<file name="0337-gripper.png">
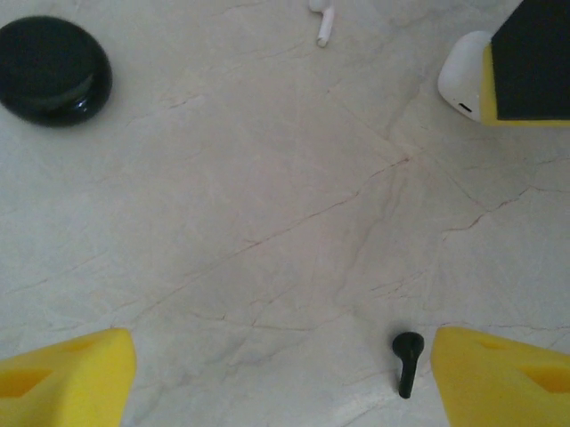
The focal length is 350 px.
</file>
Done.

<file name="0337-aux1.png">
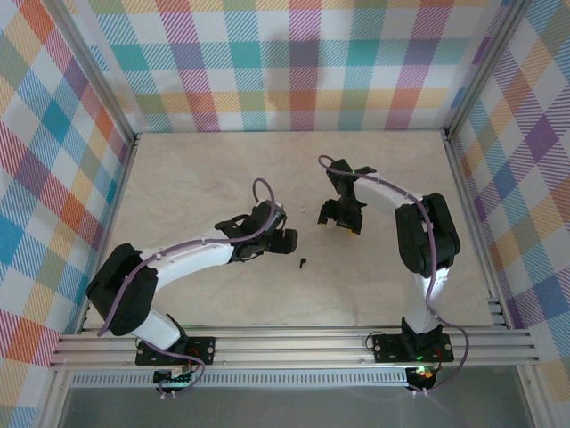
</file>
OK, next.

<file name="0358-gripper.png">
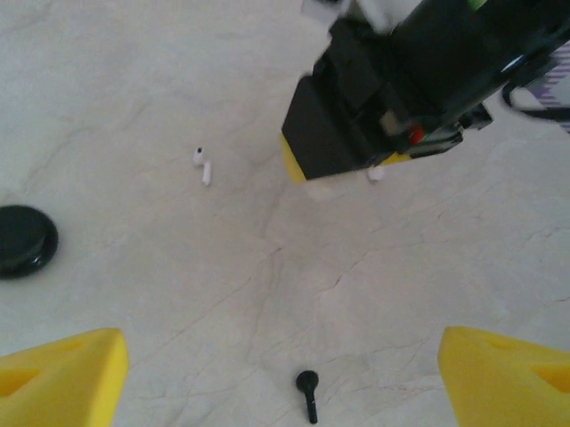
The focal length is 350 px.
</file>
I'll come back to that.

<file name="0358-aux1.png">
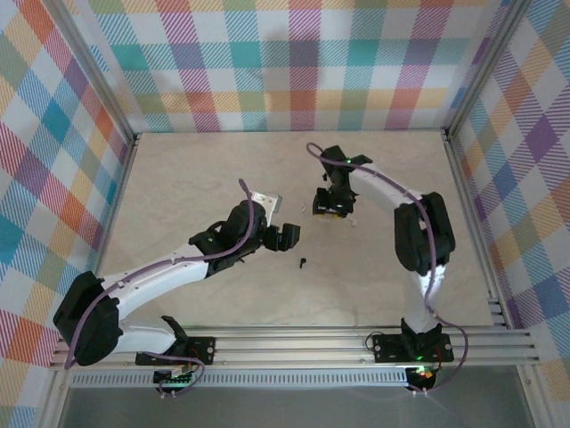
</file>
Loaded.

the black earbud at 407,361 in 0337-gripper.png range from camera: 170mm.
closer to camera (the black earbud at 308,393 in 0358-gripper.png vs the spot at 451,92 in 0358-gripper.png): The spot at 451,92 in 0358-gripper.png.
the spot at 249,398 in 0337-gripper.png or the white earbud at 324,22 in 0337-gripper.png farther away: The white earbud at 324,22 in 0337-gripper.png.
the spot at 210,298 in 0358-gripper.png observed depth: 249mm.
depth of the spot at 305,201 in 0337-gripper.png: 181mm.
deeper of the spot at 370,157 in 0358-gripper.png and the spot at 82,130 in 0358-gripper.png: The spot at 82,130 in 0358-gripper.png.
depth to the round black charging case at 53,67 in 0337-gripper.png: 148mm.
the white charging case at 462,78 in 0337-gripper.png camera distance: 196mm.
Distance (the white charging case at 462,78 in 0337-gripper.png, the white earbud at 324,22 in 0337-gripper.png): 84mm.
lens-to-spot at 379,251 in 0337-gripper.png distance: 185mm.
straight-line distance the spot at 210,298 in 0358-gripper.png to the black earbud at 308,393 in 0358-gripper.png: 92mm.
